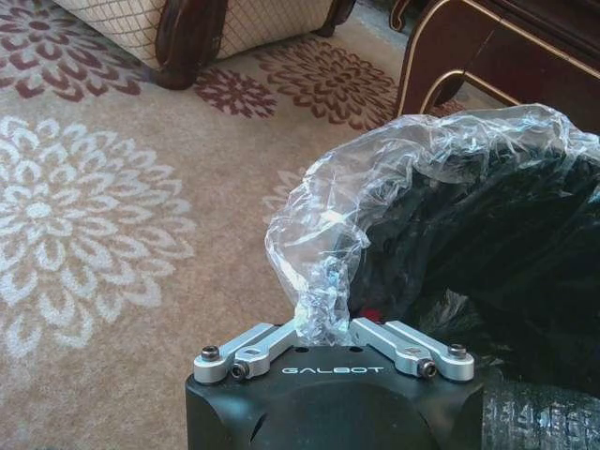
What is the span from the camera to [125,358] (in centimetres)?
45.8

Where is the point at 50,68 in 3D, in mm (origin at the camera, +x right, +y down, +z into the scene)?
(-524, -336, 763)

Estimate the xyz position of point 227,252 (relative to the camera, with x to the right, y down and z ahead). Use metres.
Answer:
(-0.124, 0.038, 0.618)

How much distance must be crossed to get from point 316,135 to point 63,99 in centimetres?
55.8

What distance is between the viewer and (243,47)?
1004 mm

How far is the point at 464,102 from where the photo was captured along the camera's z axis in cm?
152.4

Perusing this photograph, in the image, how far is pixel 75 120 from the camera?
69.3 cm

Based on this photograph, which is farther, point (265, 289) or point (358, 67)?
point (358, 67)

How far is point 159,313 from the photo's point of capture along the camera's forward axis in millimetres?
511

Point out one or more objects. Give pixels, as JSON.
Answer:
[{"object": "trash bin", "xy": [441, 168]}]

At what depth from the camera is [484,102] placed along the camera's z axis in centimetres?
161.2

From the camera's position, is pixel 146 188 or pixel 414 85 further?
pixel 414 85

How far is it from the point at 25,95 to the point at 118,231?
1.201ft

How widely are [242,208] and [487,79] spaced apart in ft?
1.633

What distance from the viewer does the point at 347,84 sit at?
1.228 m

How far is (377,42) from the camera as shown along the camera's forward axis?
1.638 meters

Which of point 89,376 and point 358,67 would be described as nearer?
point 89,376

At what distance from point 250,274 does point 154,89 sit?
52.5 centimetres
